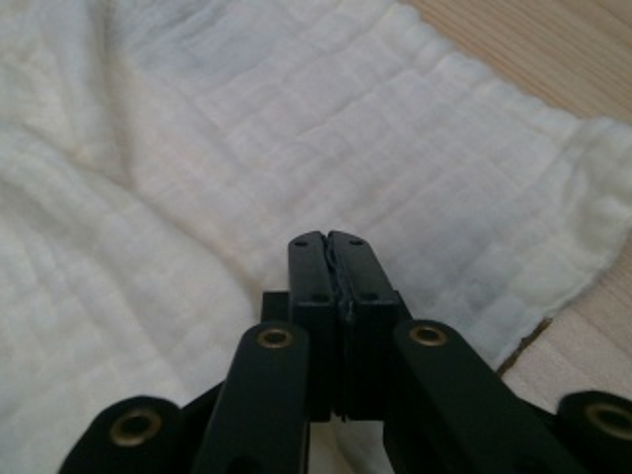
depth of point (394, 366)
Approximately 72 millimeters.
Distance of the cloth at pixel (166, 168) from the lens?
Looks like 130 millimeters.
In this picture, how far from the camera is point (469, 287)?
I'd estimate 115 millimeters.
What's the distance between point (394, 366) and point (151, 392)?
Approximately 65 millimeters.
depth of point (93, 64)
It's about 147 millimeters away.
Compared with point (370, 358), is point (151, 392) closer to the camera? Answer yes or no.
no
the camera and point (380, 236) more than 200 millimeters apart? Answer yes or no.
no
